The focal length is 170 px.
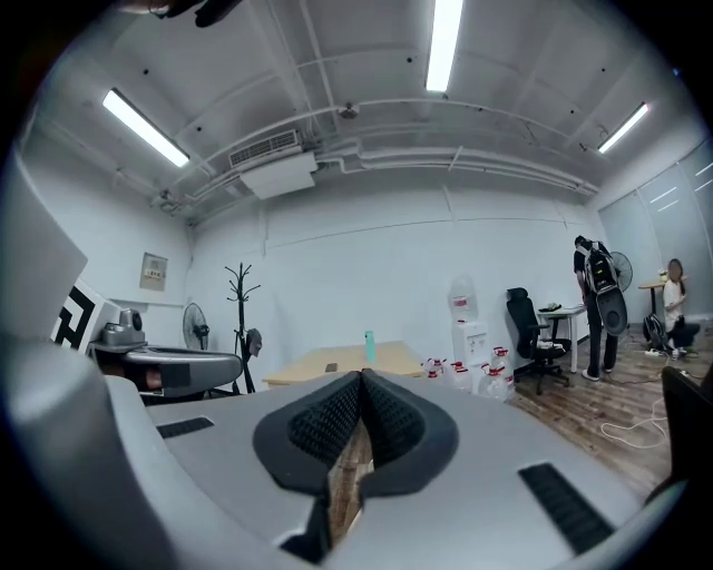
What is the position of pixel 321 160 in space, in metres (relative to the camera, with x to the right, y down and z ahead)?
(-0.486, -1.610, 1.826)

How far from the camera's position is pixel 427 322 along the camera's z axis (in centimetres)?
202.7

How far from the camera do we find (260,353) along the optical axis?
215.7 cm

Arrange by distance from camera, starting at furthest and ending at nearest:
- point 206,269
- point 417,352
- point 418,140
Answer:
point 206,269
point 418,140
point 417,352

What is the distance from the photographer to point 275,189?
85.41 inches

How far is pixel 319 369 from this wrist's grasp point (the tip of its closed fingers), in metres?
1.27

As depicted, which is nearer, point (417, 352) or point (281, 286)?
point (417, 352)

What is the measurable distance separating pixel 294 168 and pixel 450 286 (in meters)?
2.56

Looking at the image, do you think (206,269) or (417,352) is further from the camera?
(206,269)

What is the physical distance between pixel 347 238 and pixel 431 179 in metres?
1.73

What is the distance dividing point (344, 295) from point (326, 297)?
23.8 cm

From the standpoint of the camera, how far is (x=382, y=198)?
235.3 cm

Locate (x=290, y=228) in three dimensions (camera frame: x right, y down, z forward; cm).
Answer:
(-105.7, -89.9, 239.3)

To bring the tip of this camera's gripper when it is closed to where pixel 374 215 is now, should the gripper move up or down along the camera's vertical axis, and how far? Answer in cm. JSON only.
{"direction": "up", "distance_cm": 109.2}

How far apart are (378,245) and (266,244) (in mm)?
1698

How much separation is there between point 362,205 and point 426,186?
3.544 ft

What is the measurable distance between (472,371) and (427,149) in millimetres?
2715

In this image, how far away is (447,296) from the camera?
205.5 centimetres

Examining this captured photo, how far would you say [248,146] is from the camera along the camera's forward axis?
1.48m

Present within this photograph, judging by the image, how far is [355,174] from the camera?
8.104 feet

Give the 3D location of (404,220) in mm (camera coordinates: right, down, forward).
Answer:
(638, -949, 2267)

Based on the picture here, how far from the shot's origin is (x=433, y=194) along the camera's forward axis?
2320 mm

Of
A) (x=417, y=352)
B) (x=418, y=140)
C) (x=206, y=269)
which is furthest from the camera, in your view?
(x=206, y=269)

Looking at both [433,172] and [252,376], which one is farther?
[433,172]

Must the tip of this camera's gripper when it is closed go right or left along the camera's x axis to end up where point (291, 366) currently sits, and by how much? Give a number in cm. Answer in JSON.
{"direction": "left", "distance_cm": 56.6}

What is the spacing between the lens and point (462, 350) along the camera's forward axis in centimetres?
169.7

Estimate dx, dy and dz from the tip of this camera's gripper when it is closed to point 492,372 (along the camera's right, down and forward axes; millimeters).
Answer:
(1178, 692, 1070)
